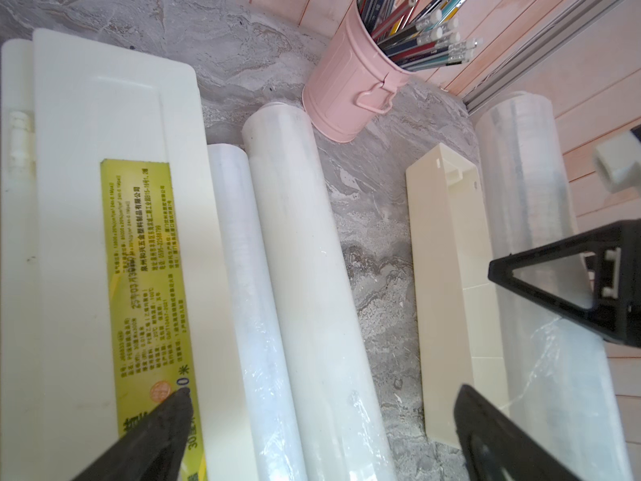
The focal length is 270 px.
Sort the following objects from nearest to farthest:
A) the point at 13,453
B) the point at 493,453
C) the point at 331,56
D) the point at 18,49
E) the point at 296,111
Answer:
the point at 493,453 → the point at 13,453 → the point at 18,49 → the point at 296,111 → the point at 331,56

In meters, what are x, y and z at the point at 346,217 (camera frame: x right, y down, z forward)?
(0.031, -0.025, 0.326)

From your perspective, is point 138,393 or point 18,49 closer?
point 138,393

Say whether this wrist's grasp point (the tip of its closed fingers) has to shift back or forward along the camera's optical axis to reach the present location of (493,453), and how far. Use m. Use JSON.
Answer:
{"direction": "back", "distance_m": 0.021}

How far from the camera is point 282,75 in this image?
0.341 m

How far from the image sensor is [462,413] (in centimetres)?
8.8

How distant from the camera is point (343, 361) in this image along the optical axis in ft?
0.647

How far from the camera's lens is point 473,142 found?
0.582m

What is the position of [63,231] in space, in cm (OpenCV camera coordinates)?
(-11.2, -0.4, 11.8)

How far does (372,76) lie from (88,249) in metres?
0.271

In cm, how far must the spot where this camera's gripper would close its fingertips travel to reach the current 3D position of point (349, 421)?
11.3

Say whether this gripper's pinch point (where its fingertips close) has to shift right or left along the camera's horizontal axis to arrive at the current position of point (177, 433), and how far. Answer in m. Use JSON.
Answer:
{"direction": "left", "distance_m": 0.045}

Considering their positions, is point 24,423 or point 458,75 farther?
point 458,75

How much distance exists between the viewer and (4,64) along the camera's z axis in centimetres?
13.5

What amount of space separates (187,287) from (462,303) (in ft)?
0.908

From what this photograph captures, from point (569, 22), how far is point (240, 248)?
2.364 feet

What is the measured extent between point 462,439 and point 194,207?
15.2 centimetres

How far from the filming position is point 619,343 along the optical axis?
156 mm

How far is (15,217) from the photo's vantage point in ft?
0.392

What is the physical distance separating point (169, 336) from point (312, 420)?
0.391 feet

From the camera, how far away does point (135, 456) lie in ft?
0.213

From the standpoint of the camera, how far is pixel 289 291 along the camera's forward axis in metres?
0.209

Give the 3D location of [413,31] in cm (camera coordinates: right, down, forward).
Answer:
(7.6, -16.1, 22.5)

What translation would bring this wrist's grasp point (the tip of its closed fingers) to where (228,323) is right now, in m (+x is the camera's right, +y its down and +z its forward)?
(-0.048, -0.012, 0.045)

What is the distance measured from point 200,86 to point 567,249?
1.107 ft

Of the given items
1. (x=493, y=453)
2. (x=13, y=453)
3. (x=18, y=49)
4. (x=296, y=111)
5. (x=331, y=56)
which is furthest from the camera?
(x=331, y=56)

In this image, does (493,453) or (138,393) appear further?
(138,393)
